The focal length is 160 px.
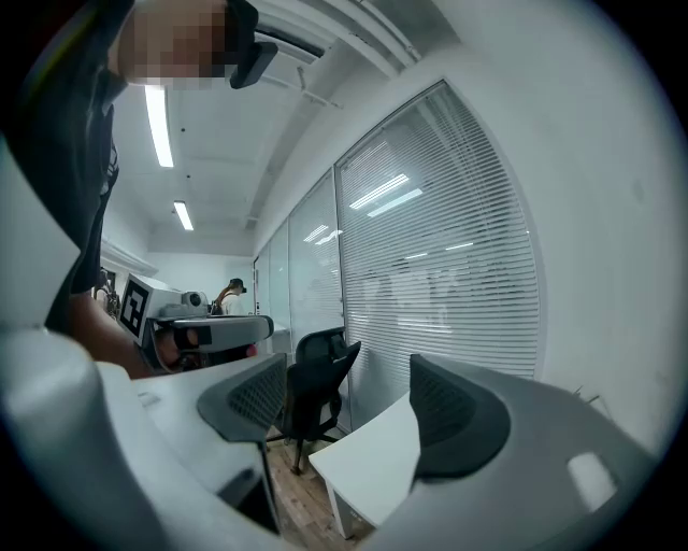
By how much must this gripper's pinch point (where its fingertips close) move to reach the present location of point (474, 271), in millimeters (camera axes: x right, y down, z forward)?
(575, -64, 487)

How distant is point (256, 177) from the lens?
9.149ft

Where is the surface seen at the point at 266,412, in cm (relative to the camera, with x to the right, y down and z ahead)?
(-3.8, 6.8, 6.1)

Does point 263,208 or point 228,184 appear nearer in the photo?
point 228,184

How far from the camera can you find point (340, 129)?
1359 millimetres

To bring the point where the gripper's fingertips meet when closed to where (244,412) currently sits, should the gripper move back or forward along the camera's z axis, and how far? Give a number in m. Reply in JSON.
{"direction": "back", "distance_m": 0.060}

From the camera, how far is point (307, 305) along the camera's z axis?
1.807 metres

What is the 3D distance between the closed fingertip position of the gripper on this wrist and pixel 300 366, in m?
0.756

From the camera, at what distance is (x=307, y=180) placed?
1866mm

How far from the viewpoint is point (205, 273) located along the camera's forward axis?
378.4 centimetres

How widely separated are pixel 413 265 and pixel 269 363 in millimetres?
871

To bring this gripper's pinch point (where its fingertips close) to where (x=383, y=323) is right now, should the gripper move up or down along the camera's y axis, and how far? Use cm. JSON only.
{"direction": "down", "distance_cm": 25.3}

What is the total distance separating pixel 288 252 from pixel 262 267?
6.053ft

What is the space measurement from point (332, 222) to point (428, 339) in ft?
3.935

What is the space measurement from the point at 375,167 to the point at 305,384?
147.3 cm

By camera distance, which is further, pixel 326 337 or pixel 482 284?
pixel 326 337

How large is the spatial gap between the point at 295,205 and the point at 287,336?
1935 mm

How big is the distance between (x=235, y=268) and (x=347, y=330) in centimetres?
449.7

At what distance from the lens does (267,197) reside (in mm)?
3534

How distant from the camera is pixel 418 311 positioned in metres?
0.793

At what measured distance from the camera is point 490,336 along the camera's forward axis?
0.514 metres

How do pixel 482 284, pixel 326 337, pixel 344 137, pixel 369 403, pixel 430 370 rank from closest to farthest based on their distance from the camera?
pixel 430 370, pixel 482 284, pixel 326 337, pixel 369 403, pixel 344 137

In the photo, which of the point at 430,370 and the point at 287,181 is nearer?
the point at 430,370

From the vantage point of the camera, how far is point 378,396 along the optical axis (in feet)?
3.136

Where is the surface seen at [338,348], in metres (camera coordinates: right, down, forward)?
(-0.032, 0.412, 0.859)

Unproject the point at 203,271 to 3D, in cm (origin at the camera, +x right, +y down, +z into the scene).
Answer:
(-396.4, -7.3, 375.8)

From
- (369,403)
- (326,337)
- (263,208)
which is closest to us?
(326,337)
